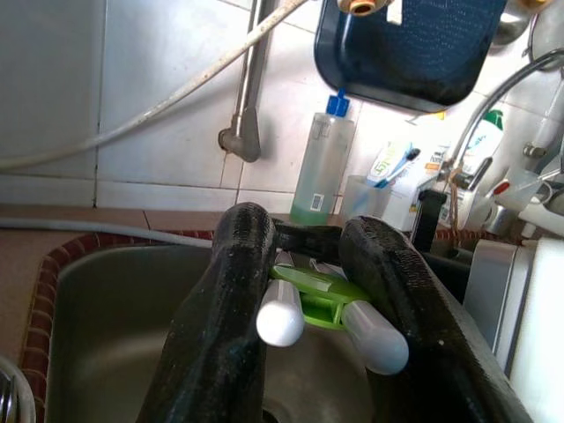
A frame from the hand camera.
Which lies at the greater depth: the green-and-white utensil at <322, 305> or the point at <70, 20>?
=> The point at <70, 20> sits farther back.
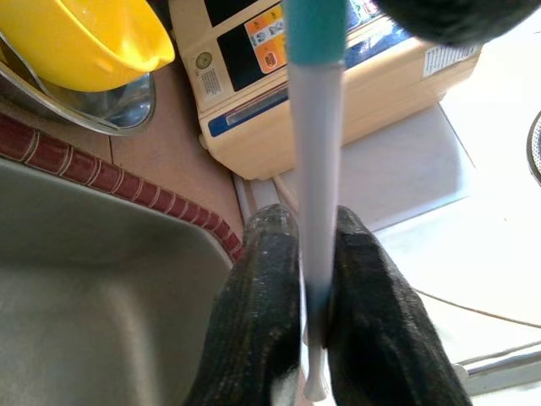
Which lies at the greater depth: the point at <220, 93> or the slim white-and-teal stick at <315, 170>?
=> The point at <220, 93> sits farther back.
